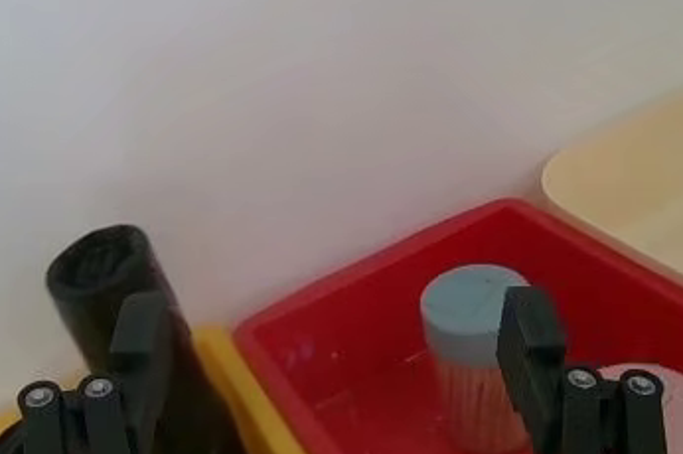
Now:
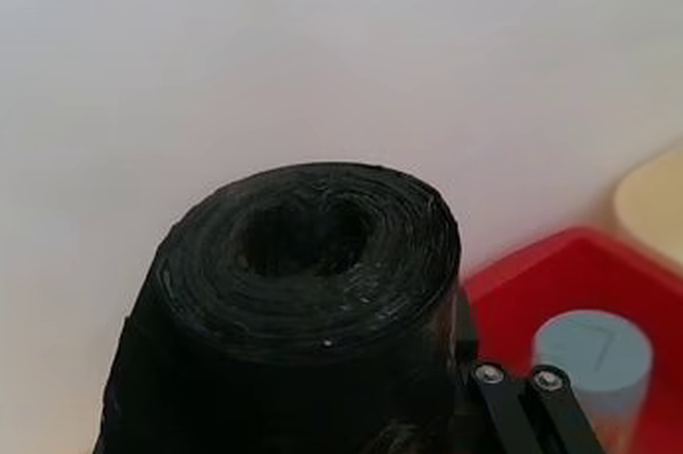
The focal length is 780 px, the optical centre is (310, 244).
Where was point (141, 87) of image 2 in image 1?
[17, 51]
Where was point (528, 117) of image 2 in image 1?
[433, 89]
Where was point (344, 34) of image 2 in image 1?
[218, 5]
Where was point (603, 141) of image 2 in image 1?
[525, 115]
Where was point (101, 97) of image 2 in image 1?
out of view
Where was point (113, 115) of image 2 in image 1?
out of view
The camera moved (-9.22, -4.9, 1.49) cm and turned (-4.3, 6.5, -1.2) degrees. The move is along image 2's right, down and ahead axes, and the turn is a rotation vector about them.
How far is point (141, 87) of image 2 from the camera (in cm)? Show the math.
Match in image 1: (17, 51)
Lens distortion: small
Without the rotation = (17, 51) rotated by (4.3, -6.5, 1.2) degrees = (-92, -32)
Shift in x = -92 - 141 = -233 px
Pixels from centre = -92 - 310 = -402 px
Depth = (focal length × move right - pixels from centre × move ahead) / shift = (780 × (-9.22) - (-402) × 1.49) / (-233) = (-7191.6 - (-598.98)) / (-233) = -6592.62 / (-233) = 28.3 cm
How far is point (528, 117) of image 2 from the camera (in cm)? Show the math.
Match in image 1: (433, 89)
Lens distortion: small
Without the rotation = (433, 89) rotated by (4.3, -6.5, 1.2) degrees = (349, 31)
Shift in x = 349 - 528 = -179 px
Pixels from centre = 349 - 310 = 39 px
Depth = (focal length × move right - pixels from centre × move ahead) / shift = (780 × (-9.22) - 39 × 1.49) / (-179) = (-7191.6 - 58.11) / (-179) = -7249.71 / (-179) = 40.5 cm
